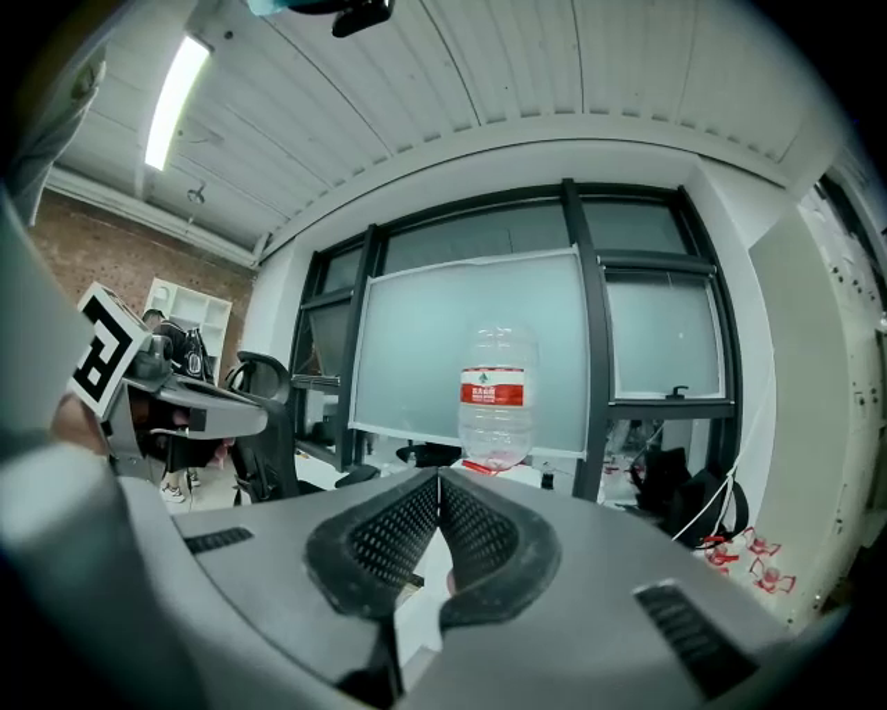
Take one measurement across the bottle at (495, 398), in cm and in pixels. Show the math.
Actual size ≈ 20.2 cm
Edges: (461, 397), (534, 401)
Size in pixels = sqrt((534 - 461)^2 + (401 - 397)^2) = 73 px
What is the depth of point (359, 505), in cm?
6.4
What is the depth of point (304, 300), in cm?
194.8
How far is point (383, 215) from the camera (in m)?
1.580
